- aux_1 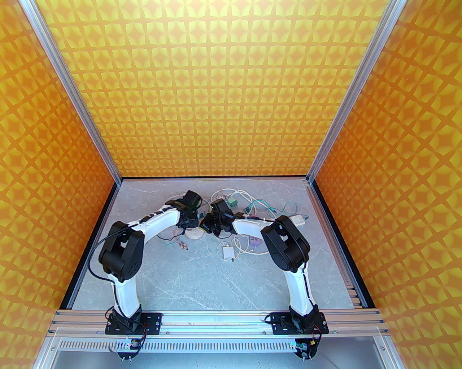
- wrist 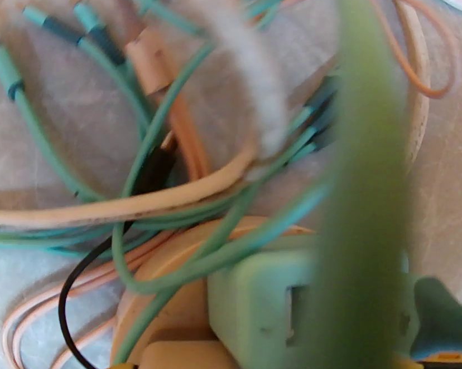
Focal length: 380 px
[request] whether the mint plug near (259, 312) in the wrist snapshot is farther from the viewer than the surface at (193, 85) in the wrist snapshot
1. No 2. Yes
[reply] 1. No
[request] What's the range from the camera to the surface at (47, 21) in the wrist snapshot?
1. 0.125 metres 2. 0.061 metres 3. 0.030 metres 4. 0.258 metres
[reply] 1. 0.125 metres
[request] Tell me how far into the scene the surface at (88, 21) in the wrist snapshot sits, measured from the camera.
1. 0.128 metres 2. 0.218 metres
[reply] 1. 0.128 metres
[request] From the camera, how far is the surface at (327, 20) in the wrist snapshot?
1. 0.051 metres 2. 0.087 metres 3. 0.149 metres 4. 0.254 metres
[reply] 3. 0.149 metres
